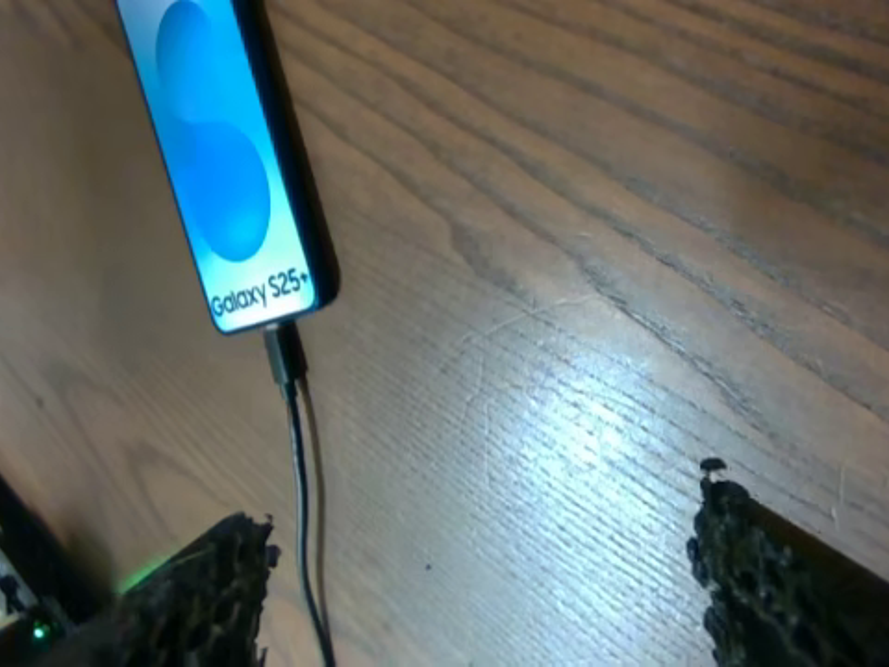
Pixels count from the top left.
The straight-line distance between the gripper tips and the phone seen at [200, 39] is 21.7 cm.
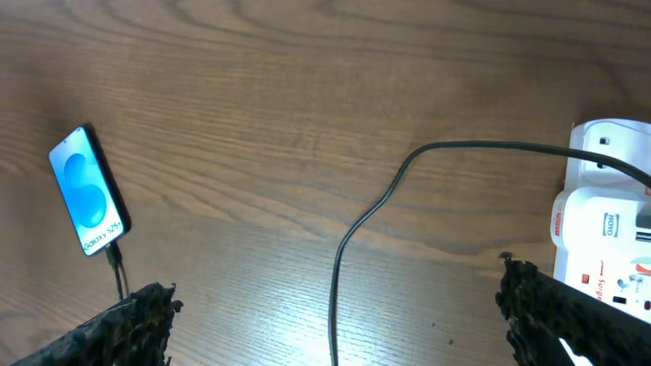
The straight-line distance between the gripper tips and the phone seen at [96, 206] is 41.9 cm.
